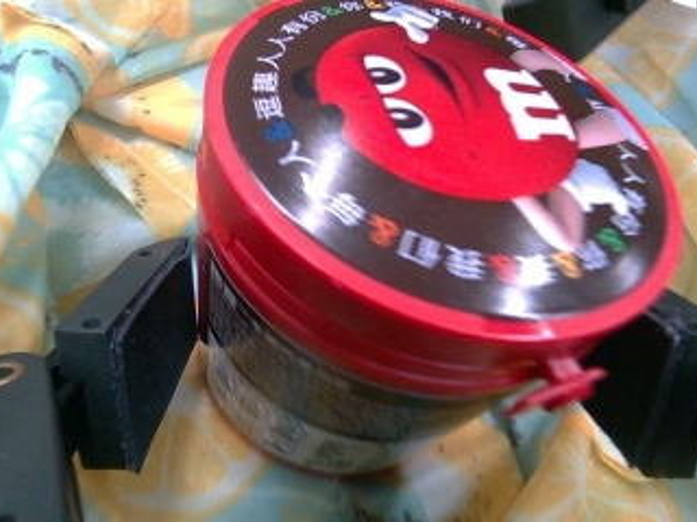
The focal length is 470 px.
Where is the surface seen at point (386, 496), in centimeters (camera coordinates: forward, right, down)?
(10.4, 0.8, 5.2)

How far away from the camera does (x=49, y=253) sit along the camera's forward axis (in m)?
0.104

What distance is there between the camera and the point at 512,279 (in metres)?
0.043

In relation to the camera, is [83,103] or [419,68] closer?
[419,68]

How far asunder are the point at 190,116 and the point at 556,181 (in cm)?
10.6

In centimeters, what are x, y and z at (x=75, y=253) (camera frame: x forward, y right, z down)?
(10.6, -6.4, -0.2)

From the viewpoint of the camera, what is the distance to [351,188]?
0.044 m

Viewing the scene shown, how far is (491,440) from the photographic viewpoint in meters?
0.114

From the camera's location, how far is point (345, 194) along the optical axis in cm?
4.4

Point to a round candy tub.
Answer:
[421,218]

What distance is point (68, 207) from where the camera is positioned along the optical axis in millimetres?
109

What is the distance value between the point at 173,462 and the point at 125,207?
0.061m

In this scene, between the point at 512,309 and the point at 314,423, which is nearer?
the point at 512,309

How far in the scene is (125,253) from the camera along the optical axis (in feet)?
0.355

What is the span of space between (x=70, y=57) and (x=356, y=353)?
10.1 cm

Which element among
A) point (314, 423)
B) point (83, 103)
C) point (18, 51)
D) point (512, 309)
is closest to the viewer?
point (512, 309)

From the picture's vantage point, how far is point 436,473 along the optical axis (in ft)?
0.358

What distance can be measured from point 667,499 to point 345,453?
7.9cm
